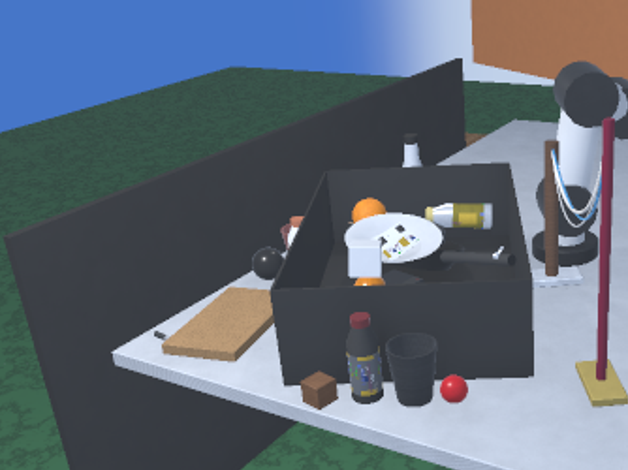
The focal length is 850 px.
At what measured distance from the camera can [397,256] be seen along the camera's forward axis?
1.503 m

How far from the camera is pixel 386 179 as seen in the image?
183.8 centimetres

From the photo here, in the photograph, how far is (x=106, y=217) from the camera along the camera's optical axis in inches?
69.08

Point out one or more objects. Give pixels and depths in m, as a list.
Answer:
- block [365, 258]: 1.408 m
- cup [412, 371]: 1.230 m
- cube [318, 390]: 1.278 m

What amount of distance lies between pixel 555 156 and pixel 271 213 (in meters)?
0.858

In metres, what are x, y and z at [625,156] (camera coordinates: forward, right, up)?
(2.283, 0.867, 0.221)

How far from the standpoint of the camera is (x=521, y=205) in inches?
79.20

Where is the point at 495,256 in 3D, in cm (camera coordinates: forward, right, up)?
(146.3, 31.9, -3.7)

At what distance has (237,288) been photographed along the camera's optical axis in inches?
66.82

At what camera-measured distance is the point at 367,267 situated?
141.1 centimetres

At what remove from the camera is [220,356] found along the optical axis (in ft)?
4.821

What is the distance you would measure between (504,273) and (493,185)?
235 mm

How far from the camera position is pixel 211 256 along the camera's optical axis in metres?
2.004

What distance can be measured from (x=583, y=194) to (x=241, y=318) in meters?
0.698

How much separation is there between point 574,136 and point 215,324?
30.06 inches
